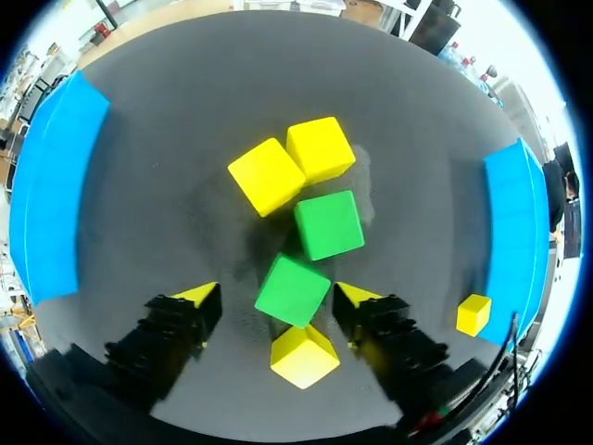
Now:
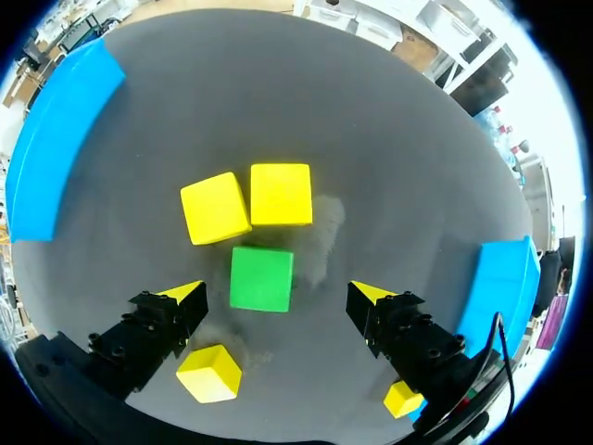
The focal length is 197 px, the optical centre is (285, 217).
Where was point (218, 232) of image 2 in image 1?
[278, 192]
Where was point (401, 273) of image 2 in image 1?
[431, 196]
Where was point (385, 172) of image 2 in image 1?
[387, 116]
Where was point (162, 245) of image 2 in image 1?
[210, 239]
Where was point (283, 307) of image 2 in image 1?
[359, 242]
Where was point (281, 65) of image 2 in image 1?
[264, 52]
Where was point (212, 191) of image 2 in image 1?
[260, 157]
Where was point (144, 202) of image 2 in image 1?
[175, 205]
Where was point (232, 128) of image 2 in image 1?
[244, 112]
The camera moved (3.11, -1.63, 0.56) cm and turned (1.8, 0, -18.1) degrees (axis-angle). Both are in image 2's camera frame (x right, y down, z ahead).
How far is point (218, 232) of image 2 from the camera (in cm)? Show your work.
In image 1: (278, 192)
Lens distortion: small
Without the rotation = (278, 192) rotated by (-1.8, 0, 18.1) degrees = (285, 197)
Parallax in x = 285 - 218 = 67 px
Pixels from centre = 285 - 285 = 0 px
Depth = (focal length · move right - pixels from centre · move ahead) / parallax = (197 · 3.11 - 0 · 0.56) / 67 = (612.67 - 0) / 67 = 612.67 / 67 = 9.1 cm
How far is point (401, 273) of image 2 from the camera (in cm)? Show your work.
In image 1: (431, 196)
Lens distortion: too large to triangulate
Depth ≈ 11.6 cm
